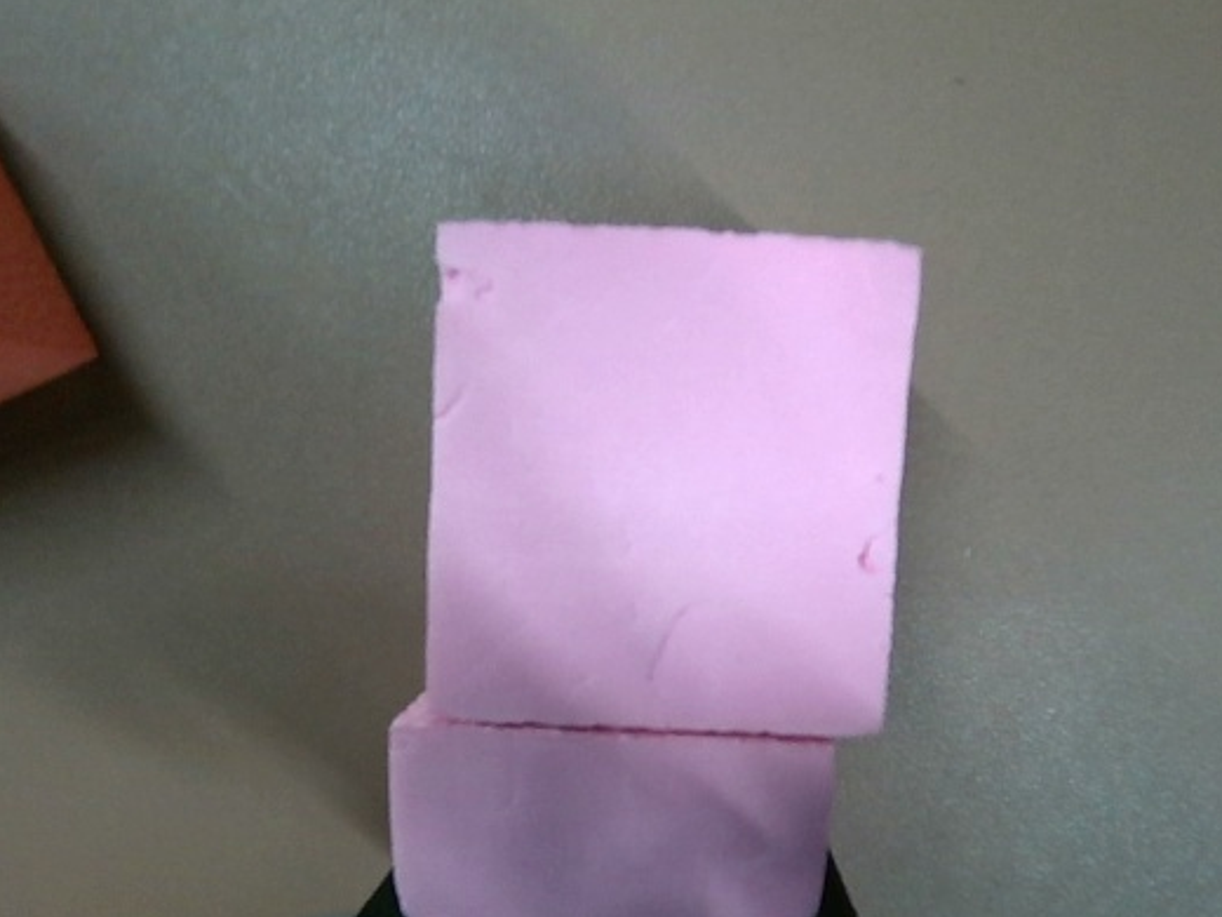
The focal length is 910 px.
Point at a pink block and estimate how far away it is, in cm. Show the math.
Position in the image: (668, 410)
Edges: (657, 727), (680, 232)
Apparent size = sqrt((680 - 657)^2 + (727 - 232)^2) = 496 px
Physical size ≈ 6.2 cm
Depth = focal length * physical size / apparent size = 910 * 6.2 / 496 = 11.4 cm
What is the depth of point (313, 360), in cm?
17.2
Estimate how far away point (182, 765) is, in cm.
18.2
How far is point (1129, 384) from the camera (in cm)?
17.2
